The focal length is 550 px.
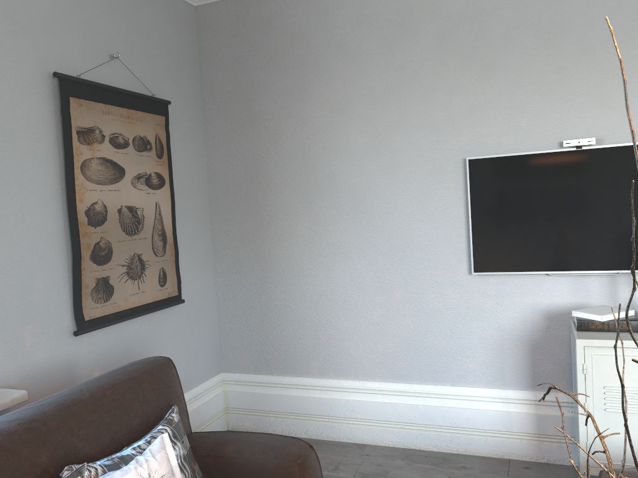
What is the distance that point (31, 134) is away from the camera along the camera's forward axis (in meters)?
2.27

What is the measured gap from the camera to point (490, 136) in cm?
283

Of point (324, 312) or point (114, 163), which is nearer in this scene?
point (114, 163)

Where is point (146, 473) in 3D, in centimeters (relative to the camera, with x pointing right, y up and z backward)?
(-47, -65, -151)

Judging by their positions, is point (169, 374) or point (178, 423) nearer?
point (178, 423)

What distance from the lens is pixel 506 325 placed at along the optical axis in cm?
287

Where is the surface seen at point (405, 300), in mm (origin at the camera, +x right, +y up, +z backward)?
(480, -362, -3052)

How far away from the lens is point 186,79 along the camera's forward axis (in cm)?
330

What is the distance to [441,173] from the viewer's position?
9.63 feet

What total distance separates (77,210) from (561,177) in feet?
7.42

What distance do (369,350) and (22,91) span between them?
2.14 meters

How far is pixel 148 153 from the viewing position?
114 inches

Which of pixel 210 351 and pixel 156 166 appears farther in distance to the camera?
pixel 210 351

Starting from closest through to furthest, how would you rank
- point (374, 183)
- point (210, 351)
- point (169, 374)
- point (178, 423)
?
point (178, 423) < point (169, 374) < point (374, 183) < point (210, 351)

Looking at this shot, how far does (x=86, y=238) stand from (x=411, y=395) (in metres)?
1.87

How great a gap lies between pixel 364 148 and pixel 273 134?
570 mm

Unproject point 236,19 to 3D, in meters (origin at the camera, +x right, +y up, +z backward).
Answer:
(-0.49, 1.29, -3.31)

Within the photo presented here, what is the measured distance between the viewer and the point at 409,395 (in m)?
3.06

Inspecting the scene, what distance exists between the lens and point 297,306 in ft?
10.8

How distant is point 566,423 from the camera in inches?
108

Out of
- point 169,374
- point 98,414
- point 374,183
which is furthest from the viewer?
point 374,183

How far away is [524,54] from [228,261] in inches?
79.9

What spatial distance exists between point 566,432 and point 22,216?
2.70 metres
